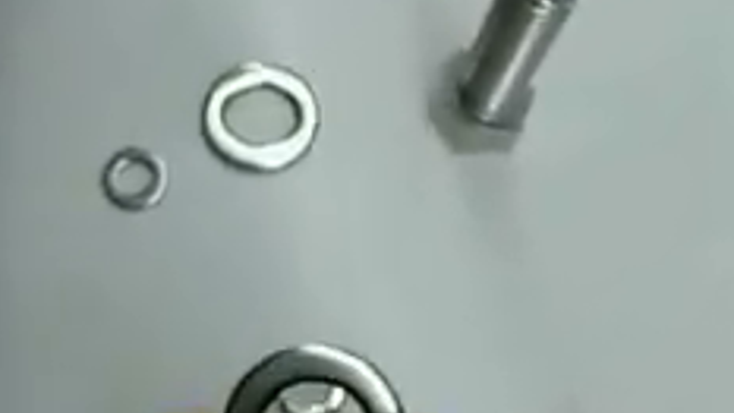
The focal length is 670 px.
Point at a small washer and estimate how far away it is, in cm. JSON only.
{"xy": [250, 77], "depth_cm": 21.1}
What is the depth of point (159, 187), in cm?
19.3
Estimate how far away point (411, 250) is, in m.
0.188
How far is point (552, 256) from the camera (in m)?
0.188
